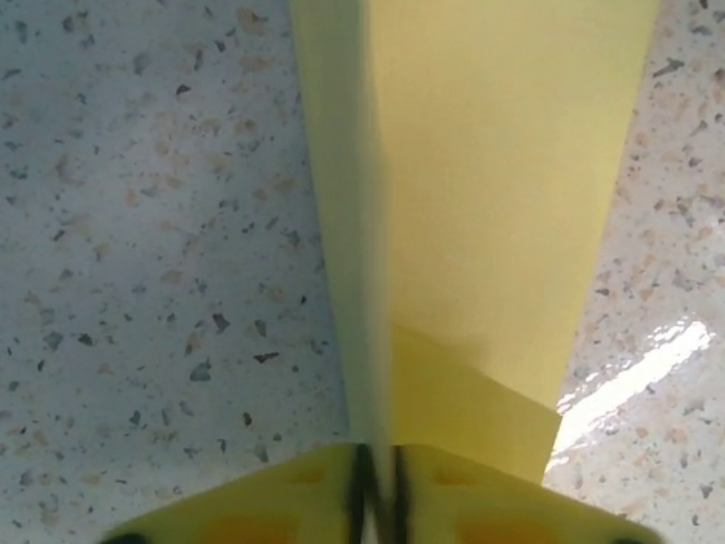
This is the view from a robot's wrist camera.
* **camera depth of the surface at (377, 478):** 0.09 meters
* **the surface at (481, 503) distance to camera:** 0.07 meters
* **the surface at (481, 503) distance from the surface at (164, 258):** 0.07 meters
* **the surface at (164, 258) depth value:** 0.11 meters
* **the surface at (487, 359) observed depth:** 0.11 meters
